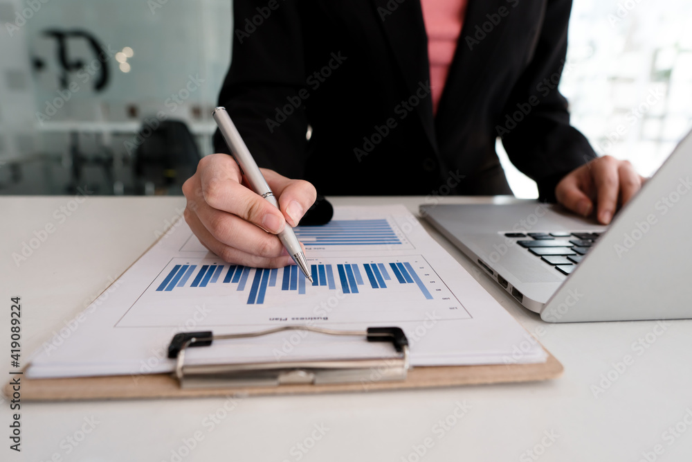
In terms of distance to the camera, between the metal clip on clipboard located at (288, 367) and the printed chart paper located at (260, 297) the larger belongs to the printed chart paper.
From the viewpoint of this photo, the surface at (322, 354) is 19 cm away.
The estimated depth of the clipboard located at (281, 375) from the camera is 19 cm.
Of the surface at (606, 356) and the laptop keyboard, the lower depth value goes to the surface at (606, 356).
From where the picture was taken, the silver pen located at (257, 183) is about 30 cm away.
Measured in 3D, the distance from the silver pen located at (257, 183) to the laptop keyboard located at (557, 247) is 20 cm.
